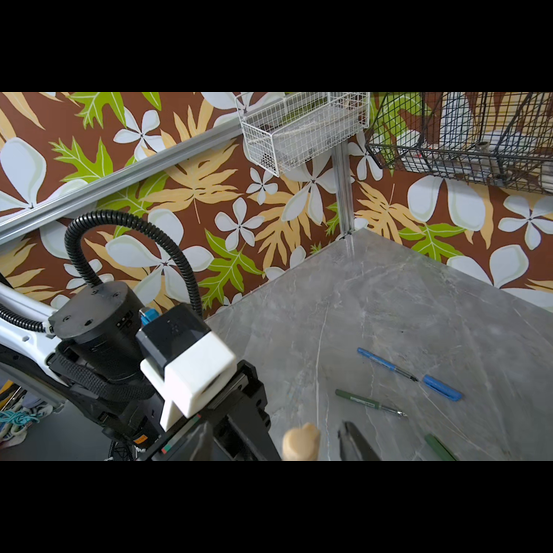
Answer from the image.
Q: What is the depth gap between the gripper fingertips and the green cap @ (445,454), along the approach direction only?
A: 17.0 cm
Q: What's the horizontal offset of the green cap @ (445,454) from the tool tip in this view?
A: 25.5 cm to the right
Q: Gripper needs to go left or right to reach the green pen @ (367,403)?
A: right
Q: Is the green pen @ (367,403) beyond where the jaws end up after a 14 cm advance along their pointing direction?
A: yep
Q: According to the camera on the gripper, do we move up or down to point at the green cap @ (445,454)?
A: down
